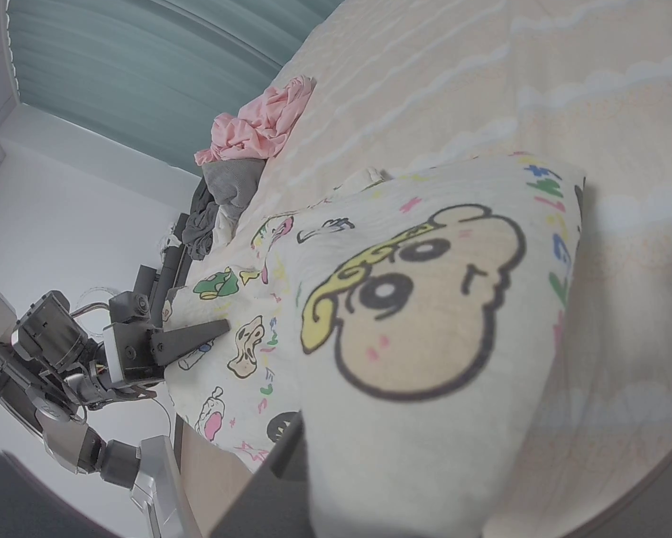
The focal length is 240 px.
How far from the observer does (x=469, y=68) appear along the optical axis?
143mm

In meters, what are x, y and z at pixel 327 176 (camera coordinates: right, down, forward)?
(-0.010, -0.103, 0.265)

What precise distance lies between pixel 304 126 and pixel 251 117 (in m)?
0.188

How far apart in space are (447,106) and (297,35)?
1.569 metres

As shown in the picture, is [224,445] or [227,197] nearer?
[224,445]

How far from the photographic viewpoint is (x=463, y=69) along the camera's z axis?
14.7 cm

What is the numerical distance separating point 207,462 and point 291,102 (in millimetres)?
2341

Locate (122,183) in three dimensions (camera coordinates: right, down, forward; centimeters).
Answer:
(-210.6, -81.5, 185.0)

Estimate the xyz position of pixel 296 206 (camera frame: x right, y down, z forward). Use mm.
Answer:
(-51, -80, 306)

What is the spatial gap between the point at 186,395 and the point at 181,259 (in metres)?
2.474

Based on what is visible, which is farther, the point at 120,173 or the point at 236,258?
the point at 120,173

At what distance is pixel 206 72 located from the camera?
1.259m

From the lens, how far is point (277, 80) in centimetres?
100.8

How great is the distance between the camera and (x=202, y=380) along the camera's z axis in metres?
0.185

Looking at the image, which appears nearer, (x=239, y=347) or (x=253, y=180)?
(x=239, y=347)

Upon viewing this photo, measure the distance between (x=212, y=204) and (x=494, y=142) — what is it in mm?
834

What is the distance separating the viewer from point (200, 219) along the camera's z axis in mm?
739

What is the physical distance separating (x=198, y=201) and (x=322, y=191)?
0.727 meters

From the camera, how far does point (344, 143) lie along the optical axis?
0.257 m

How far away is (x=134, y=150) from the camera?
1.902m

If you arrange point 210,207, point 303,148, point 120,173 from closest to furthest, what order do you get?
point 303,148
point 210,207
point 120,173

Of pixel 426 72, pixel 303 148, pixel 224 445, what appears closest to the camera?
pixel 224 445

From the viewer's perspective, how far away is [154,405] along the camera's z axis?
1.974 meters
